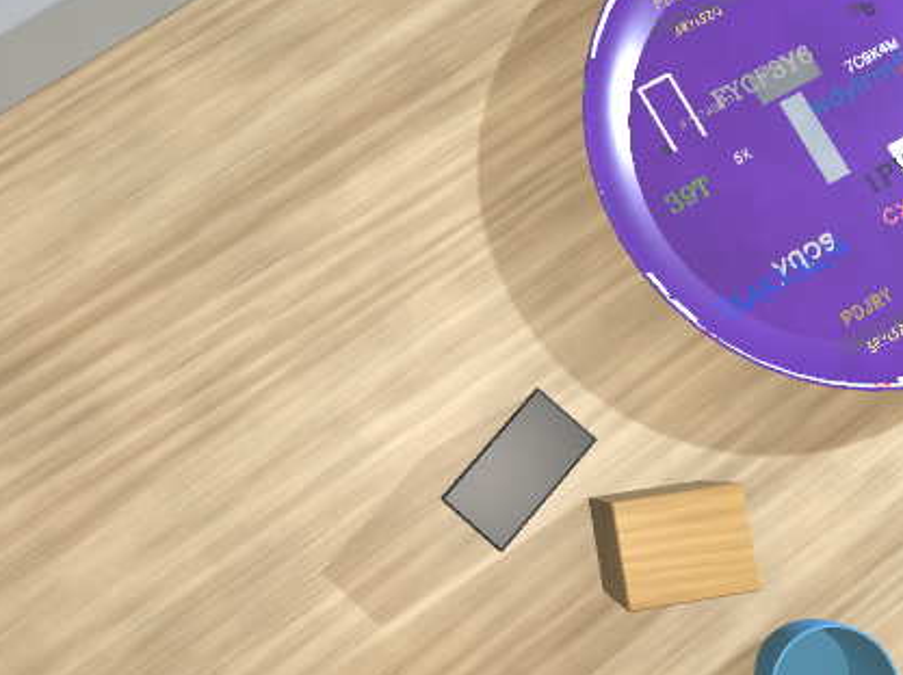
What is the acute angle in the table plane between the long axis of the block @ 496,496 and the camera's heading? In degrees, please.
44°

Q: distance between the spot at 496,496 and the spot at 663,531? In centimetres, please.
7.3 cm

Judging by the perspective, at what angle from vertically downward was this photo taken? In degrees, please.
9°

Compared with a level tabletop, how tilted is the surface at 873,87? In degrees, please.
0°

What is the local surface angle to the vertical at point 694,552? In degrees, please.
90°

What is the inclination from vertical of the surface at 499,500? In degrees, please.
90°

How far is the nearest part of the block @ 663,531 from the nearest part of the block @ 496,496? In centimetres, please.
1.6 cm

